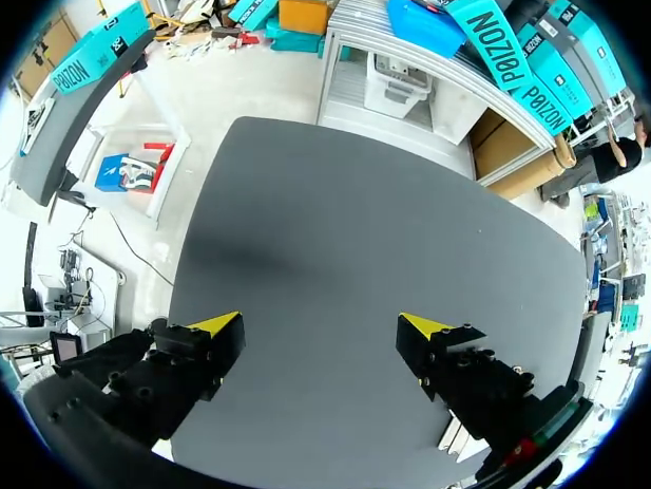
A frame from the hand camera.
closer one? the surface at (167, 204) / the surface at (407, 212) the surface at (407, 212)
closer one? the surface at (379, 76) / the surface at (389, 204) the surface at (389, 204)
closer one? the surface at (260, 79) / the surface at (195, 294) the surface at (195, 294)
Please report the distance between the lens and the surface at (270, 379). ~22.8 cm
